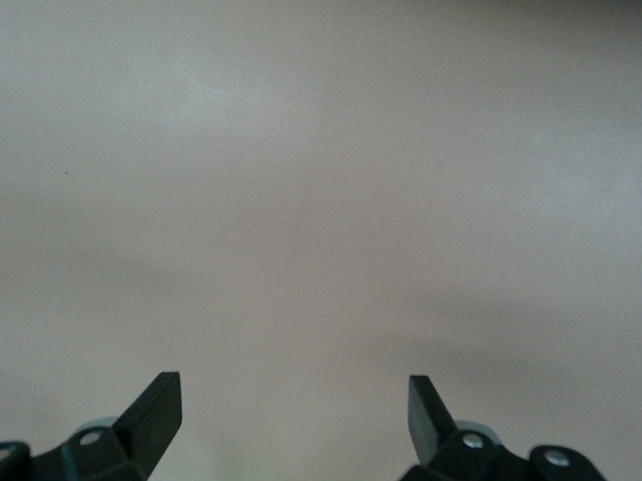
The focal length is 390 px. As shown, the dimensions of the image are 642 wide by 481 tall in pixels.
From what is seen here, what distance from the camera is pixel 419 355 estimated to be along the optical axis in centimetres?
56.2

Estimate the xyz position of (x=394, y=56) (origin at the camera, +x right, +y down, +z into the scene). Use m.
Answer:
(0.091, -0.239, 0.496)

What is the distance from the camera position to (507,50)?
484 mm

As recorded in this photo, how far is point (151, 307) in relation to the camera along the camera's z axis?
584mm

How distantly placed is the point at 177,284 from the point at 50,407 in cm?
31.4

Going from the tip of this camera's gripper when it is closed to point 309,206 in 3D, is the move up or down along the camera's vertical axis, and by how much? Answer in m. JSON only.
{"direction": "up", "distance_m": 0.108}

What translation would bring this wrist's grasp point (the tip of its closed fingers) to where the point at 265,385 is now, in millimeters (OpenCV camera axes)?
(-78, 159, 428)

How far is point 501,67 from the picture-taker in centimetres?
48.8

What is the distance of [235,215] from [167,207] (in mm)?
101

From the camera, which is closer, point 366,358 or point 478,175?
point 478,175

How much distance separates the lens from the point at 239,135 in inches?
20.86

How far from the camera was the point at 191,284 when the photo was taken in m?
0.573

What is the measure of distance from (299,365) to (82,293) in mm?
349

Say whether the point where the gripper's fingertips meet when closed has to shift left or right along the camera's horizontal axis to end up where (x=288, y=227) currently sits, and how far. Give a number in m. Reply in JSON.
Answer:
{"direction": "left", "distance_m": 0.038}

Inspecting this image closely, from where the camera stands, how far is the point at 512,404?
563 millimetres

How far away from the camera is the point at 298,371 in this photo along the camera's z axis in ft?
1.912

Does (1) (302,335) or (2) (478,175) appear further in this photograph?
(1) (302,335)

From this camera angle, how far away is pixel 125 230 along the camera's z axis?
0.566 metres

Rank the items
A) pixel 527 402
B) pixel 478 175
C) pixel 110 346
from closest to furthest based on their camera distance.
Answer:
pixel 478 175, pixel 527 402, pixel 110 346

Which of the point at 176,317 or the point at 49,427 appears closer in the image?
the point at 176,317

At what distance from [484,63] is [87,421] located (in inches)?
31.42

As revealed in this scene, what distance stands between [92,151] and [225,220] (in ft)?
0.702

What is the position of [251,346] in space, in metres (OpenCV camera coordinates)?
(-0.108, 0.157, 0.582)

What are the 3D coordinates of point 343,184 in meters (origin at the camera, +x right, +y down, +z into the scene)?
(0.027, -0.078, 0.530)

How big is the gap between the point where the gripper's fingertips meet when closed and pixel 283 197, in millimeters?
398

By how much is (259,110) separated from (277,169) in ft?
0.269

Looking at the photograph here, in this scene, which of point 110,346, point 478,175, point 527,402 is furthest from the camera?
point 110,346
